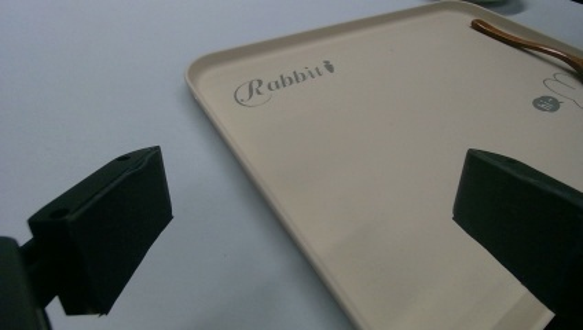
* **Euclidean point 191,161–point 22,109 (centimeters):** 13
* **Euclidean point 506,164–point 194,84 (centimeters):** 21
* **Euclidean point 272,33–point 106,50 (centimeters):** 16
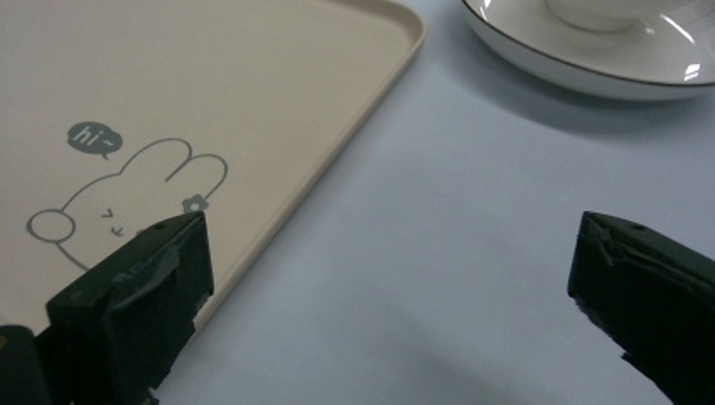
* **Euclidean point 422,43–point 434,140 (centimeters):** 7
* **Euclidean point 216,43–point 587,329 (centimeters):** 25
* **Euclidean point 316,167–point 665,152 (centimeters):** 18
